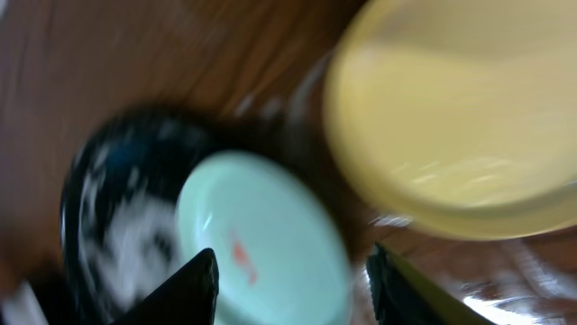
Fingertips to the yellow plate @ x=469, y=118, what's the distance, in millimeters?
approximately 178 mm
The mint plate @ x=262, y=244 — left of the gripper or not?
yep
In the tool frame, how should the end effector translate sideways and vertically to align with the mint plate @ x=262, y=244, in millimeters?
22 mm left; 109 mm down
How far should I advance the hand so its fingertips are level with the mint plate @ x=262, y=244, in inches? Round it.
approximately 6 in
